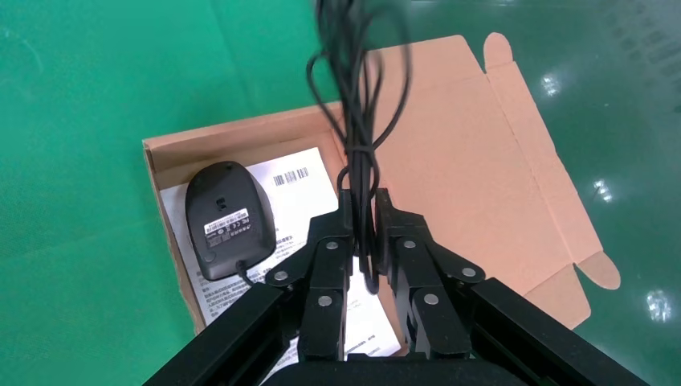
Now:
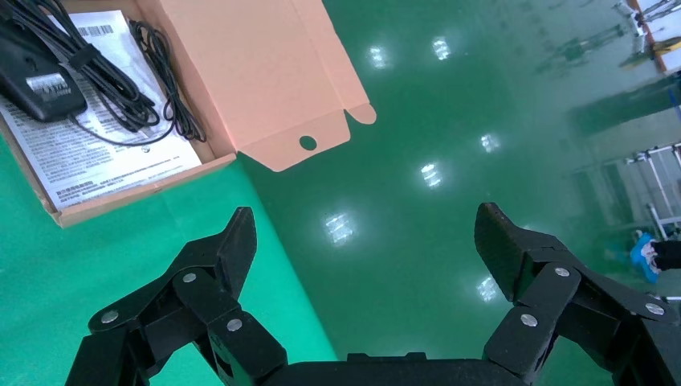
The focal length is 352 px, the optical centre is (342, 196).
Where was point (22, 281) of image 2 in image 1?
out of view
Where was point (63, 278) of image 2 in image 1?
out of view
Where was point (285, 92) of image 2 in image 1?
[507, 248]
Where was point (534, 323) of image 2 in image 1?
on the gripper
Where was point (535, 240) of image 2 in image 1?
on the gripper
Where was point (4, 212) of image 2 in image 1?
out of view
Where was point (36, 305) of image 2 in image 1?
out of view
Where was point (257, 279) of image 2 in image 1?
out of view
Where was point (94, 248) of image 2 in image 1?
out of view
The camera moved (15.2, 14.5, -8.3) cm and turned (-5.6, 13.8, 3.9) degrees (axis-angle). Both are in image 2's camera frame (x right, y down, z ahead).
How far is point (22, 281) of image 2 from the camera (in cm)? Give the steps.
In image 1: out of view, so can't triangulate
Depth: about 31.2 cm
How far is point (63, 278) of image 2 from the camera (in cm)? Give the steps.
In image 1: out of view, so can't triangulate
Depth: about 32.8 cm
